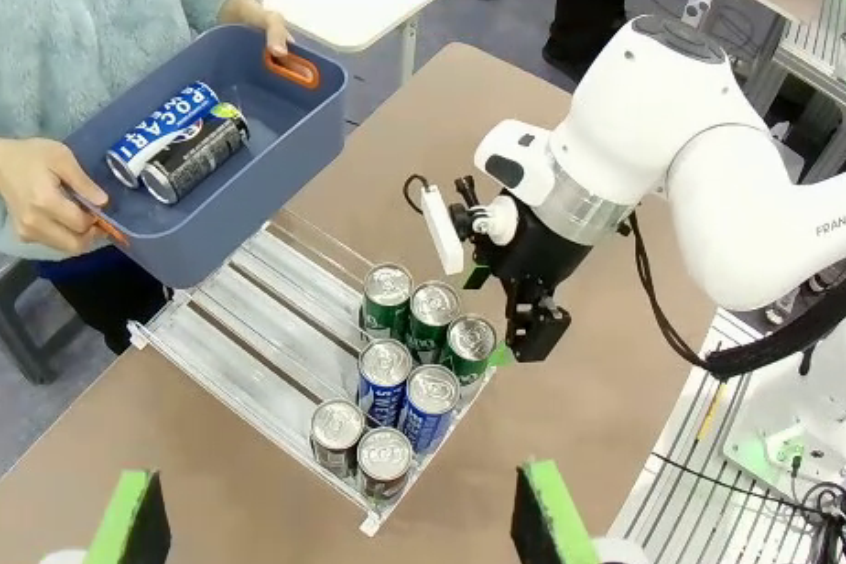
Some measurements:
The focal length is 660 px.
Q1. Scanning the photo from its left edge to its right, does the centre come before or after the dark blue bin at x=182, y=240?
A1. After

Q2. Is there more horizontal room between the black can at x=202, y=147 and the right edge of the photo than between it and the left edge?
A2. Yes

